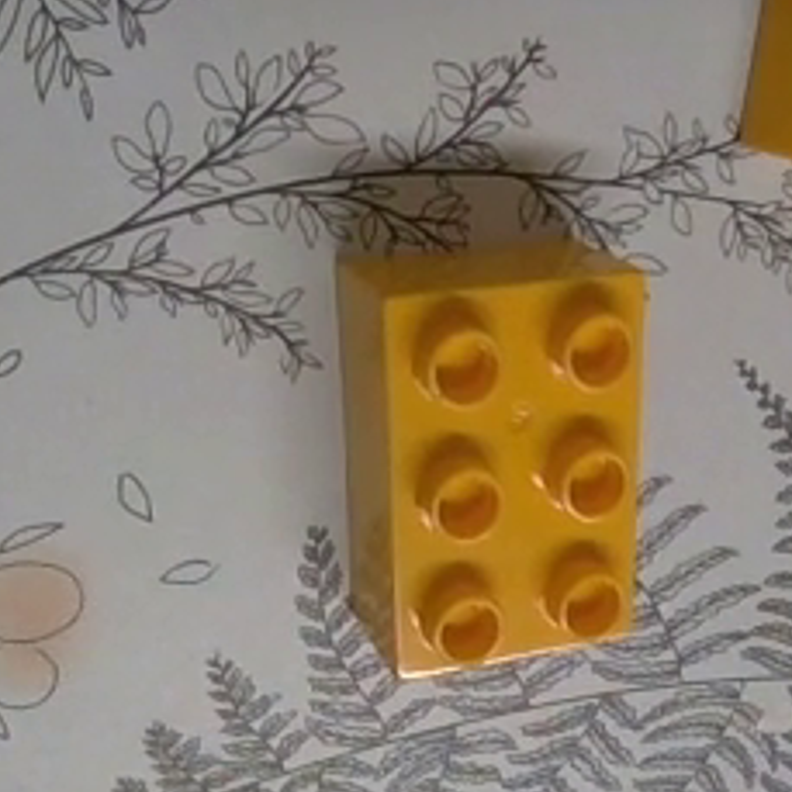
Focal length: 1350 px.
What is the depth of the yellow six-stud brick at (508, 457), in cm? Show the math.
Physical size ~ 3.5 cm
Edges: (346, 466), (640, 451)
Size in the image = sqrt((640 - 346)**2 + (466 - 451)**2) = 294 px
Depth = focal length * physical size / size in the image = 1350 * 3.5 / 294 = 16.1 cm
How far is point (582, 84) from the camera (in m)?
0.164
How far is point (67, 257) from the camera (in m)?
0.150
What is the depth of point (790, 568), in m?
0.204
